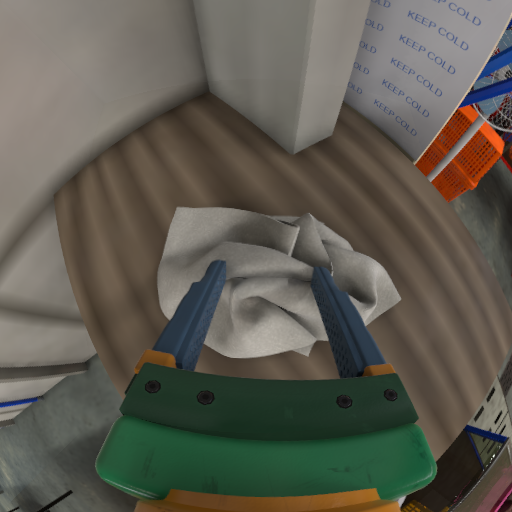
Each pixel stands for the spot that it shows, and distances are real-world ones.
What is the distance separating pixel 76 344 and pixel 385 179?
1.140 meters

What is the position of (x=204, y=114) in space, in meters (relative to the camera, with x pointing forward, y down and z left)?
(0.289, -0.215, 0.078)

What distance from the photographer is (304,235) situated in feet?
0.606

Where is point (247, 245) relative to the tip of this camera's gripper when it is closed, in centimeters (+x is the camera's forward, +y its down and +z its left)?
(1.7, -2.2, 1.7)

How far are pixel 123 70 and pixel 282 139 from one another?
243mm

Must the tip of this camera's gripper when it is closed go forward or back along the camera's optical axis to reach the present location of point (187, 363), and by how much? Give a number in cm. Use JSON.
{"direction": "back", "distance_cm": 9.1}

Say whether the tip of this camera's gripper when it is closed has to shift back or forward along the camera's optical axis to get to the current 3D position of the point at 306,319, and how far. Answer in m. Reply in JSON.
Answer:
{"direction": "forward", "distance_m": 0.022}

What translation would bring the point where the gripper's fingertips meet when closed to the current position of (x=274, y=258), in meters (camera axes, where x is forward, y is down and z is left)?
(0.000, -0.011, -0.004)

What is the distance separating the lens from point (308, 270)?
0.168m

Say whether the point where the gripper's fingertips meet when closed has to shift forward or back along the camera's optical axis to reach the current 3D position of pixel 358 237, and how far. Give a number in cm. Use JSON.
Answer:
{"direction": "forward", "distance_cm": 5.6}

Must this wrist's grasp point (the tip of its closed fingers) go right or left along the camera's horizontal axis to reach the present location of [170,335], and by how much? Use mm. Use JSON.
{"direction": "left", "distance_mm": 45}

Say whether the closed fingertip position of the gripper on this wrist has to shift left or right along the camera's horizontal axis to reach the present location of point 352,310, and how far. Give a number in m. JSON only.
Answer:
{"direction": "right", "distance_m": 0.040}

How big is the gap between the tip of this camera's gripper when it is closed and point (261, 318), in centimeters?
3.7

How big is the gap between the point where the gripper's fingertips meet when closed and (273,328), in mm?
47

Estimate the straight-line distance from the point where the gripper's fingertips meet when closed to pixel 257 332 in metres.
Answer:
0.047

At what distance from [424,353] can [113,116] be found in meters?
0.508

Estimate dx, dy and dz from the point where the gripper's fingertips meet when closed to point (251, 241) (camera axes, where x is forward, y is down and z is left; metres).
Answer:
(0.044, -0.027, 0.014)

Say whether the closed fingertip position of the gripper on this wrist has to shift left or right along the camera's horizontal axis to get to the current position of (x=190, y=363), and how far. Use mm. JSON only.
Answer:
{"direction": "left", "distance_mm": 36}

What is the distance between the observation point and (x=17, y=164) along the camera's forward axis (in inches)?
6.68

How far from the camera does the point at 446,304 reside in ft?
0.646
